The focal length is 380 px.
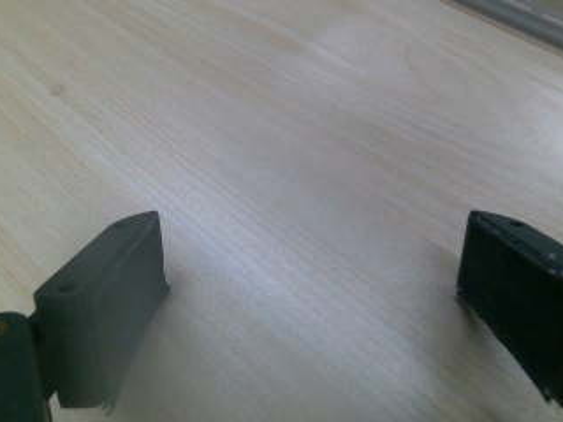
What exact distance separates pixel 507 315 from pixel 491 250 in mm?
13

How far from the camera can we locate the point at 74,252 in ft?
0.352

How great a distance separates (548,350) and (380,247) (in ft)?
0.158

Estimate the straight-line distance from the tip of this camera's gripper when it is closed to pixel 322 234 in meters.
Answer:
0.005

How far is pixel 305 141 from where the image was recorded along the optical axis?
12.6 cm

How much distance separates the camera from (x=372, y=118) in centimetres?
13.1

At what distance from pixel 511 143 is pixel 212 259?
103mm

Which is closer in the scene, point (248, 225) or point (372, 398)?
point (372, 398)

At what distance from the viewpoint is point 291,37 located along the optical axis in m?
0.151

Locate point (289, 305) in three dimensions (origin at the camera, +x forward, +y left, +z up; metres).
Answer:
(0.100, -0.002, -0.025)

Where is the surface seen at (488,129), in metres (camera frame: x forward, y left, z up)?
(0.129, -0.070, 0.028)

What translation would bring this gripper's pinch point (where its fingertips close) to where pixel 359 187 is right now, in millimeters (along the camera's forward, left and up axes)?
(5, -16, 14)

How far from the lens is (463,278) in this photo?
98 millimetres

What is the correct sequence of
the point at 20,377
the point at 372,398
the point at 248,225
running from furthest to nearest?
the point at 248,225 > the point at 372,398 > the point at 20,377

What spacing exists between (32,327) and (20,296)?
0.170ft

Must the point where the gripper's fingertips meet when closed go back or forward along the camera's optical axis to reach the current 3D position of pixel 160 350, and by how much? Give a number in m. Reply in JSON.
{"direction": "back", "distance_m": 0.017}

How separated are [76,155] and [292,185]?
0.235 feet

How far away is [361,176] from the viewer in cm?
12.0

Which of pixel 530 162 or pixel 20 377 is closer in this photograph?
pixel 20 377

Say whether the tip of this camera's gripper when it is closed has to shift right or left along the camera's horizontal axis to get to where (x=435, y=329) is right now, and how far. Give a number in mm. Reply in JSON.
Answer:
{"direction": "right", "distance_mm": 31}

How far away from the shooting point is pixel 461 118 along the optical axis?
131 mm

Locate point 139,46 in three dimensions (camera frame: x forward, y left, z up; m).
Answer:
(0.149, 0.056, 0.065)

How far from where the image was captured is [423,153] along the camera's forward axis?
0.124 m

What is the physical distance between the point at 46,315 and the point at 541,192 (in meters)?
0.131

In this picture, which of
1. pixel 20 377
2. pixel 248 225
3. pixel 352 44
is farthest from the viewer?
pixel 352 44

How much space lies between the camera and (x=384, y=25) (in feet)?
0.508
